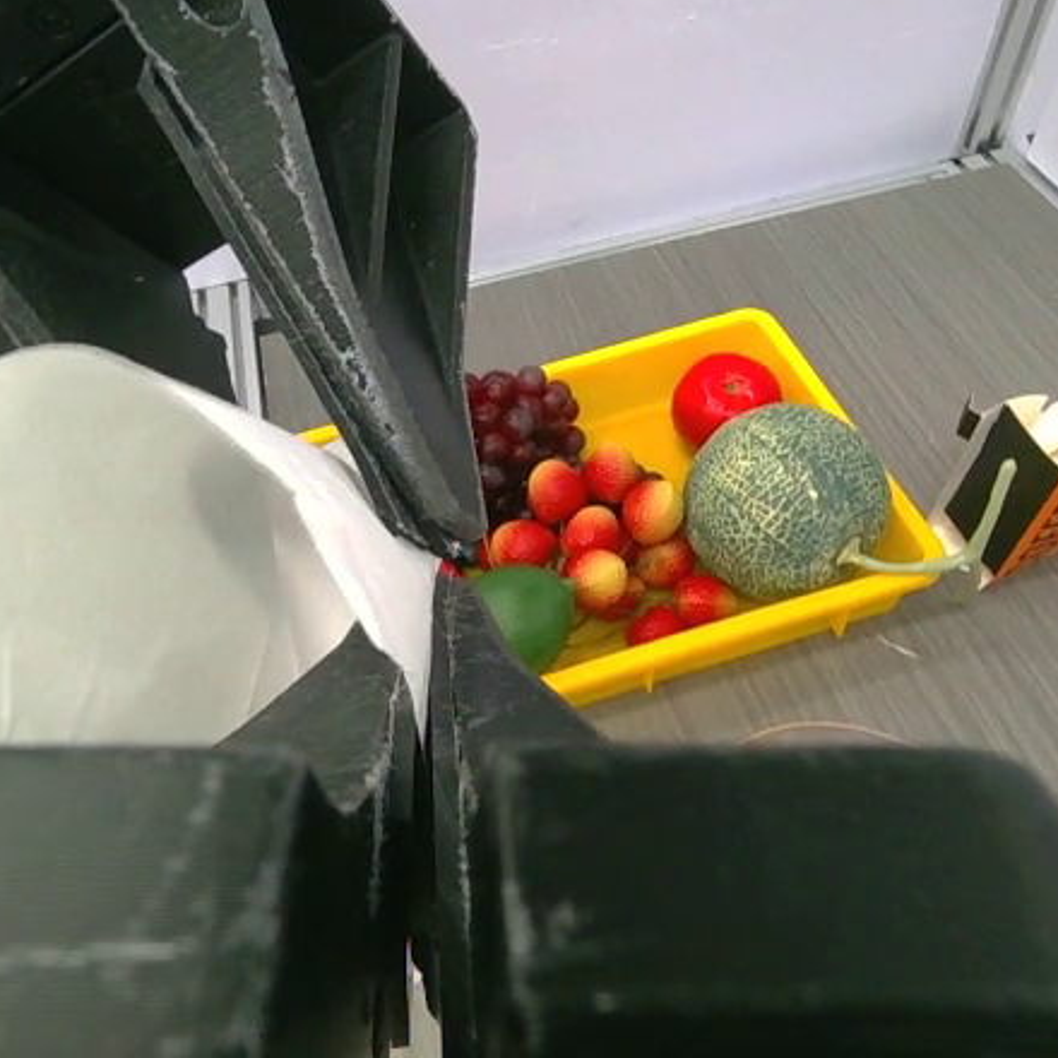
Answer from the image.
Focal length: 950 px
(1) For a two-finger grasp, how wide is the melon located at 787,482? A rough figure will do.
Solution: 114 mm
(2) How far from the melon located at 787,482 is the paper located at 140,559? A rough figure will do.
Solution: 441 mm
(3) Could you estimate how far the paper located at 140,559 is from the camera? A rough figure will do.
Solution: 153 mm
(4) Tell me how far into the scene the melon located at 787,482 sits, measured from the camera. A rough figure will do.
Solution: 524 mm
